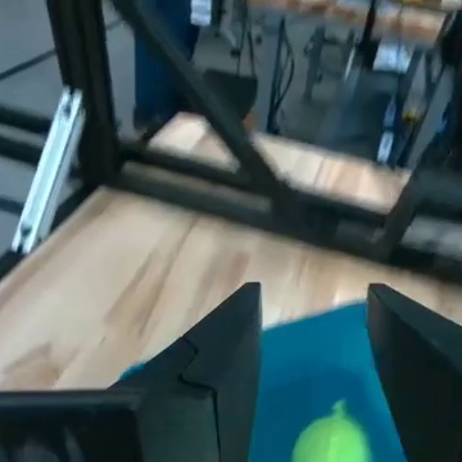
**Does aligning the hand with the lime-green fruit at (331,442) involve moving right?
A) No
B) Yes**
B) Yes

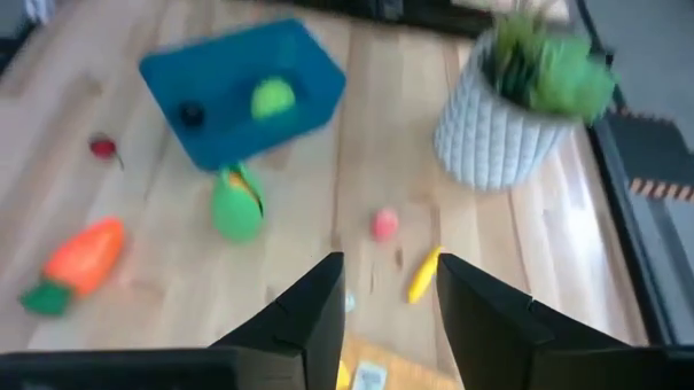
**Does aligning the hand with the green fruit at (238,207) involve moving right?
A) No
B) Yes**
A) No

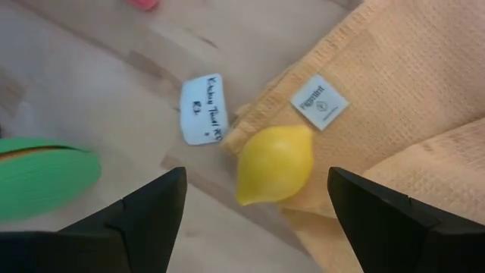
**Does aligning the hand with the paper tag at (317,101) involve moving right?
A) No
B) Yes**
B) Yes

